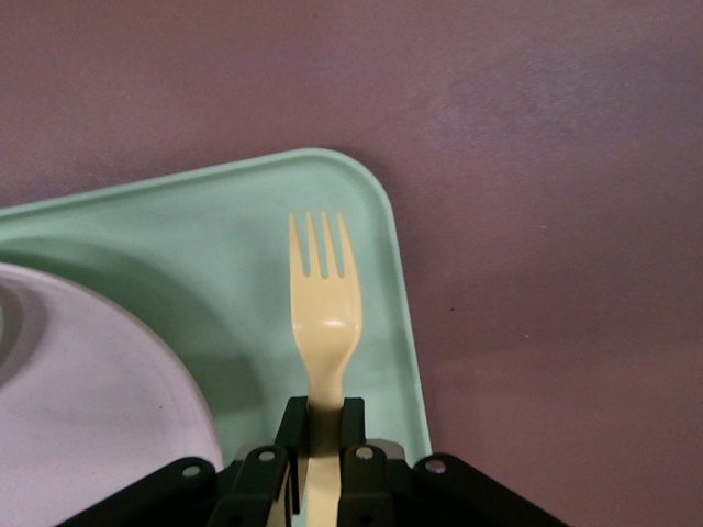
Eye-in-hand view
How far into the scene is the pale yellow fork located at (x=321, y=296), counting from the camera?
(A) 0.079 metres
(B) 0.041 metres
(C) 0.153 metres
(C)
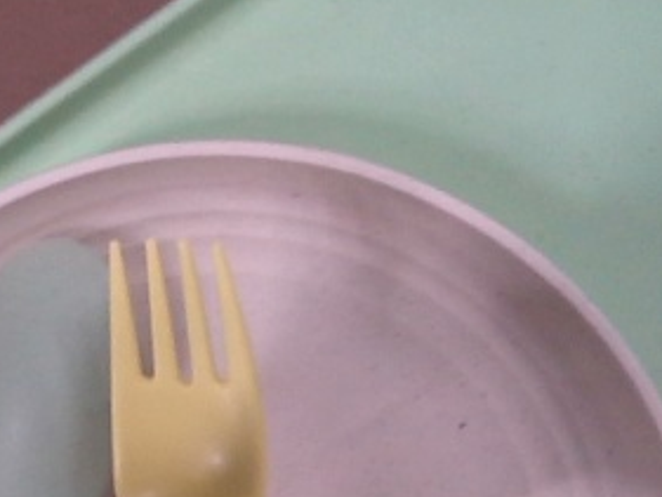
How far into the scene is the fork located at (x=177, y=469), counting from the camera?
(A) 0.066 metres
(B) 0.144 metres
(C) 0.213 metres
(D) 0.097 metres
(B)
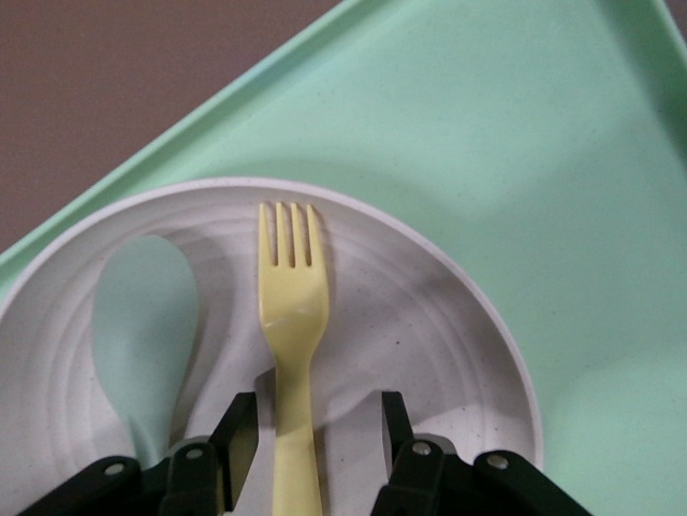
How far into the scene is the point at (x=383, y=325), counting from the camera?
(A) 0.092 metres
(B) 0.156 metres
(B)
